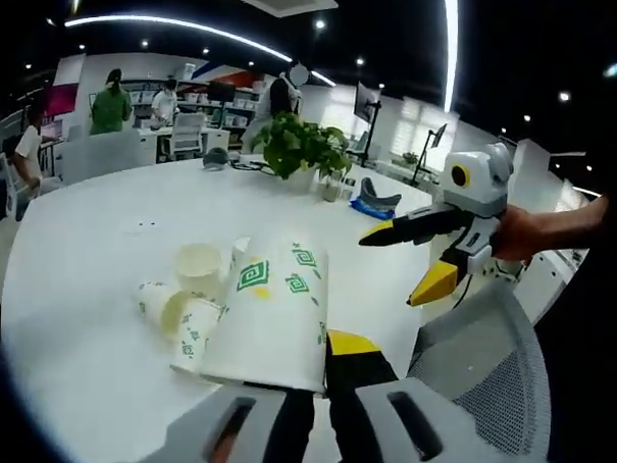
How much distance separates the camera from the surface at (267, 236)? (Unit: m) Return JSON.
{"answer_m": 0.120}
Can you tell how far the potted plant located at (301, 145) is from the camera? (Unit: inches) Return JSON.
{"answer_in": 28.9}
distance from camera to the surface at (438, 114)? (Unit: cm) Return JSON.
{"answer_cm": 410.5}
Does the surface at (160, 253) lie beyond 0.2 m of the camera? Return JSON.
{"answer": true}
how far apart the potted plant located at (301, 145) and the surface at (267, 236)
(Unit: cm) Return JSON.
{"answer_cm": 68.9}
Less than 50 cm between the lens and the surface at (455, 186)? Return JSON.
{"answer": true}
